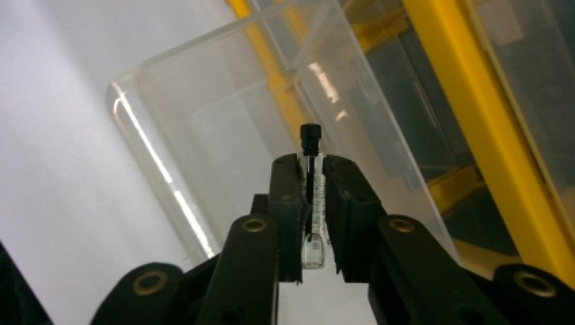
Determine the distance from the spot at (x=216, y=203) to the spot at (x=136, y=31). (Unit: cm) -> 17.6 centimetres
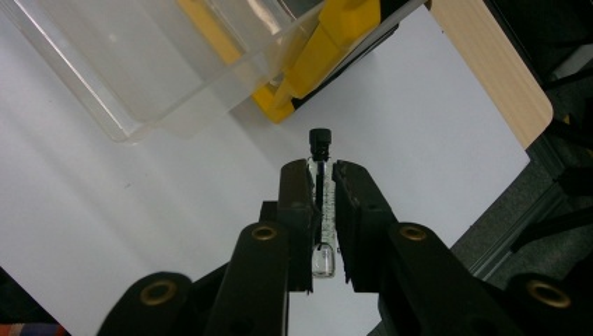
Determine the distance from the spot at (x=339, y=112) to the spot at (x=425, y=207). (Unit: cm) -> 14.8 centimetres
